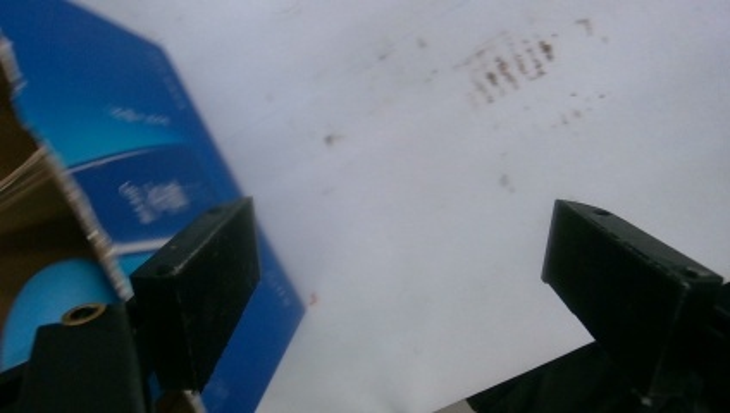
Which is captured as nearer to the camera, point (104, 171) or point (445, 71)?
point (104, 171)

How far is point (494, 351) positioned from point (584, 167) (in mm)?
172

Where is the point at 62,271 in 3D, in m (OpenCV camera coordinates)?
(-0.143, 0.030, 0.175)

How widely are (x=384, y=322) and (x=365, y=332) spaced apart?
0.019 meters

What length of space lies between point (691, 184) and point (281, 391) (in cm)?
38.6

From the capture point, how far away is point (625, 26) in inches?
10.95

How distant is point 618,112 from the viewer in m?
0.288

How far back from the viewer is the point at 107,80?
202 mm

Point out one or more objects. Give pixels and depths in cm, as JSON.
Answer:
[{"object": "box", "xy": [129, 172], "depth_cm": 18.4}]

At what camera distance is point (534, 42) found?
283mm

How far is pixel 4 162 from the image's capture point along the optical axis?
234mm

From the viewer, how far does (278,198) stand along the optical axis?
310 millimetres

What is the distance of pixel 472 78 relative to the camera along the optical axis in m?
0.289

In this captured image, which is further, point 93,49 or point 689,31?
point 689,31

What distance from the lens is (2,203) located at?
170 mm

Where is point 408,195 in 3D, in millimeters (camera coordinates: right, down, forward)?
(35, -9, 306)

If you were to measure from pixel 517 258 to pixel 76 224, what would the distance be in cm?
33.1
